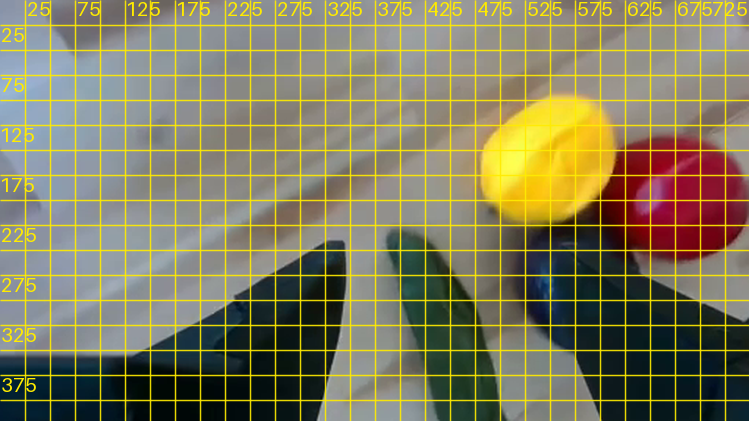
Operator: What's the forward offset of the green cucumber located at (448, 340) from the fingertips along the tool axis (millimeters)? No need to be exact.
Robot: 87
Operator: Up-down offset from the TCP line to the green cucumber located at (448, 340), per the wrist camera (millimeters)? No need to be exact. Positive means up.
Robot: -90
